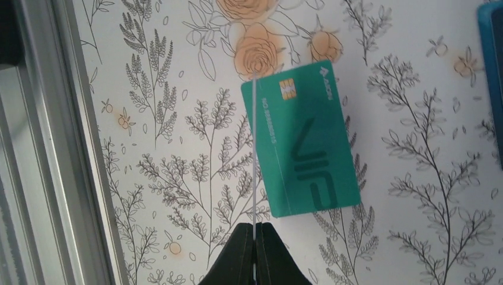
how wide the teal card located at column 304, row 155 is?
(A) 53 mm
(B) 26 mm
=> (A)
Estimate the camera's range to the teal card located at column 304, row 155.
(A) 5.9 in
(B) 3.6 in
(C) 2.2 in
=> (A)
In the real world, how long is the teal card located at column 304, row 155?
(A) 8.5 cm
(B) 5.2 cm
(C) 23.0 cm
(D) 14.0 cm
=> (A)
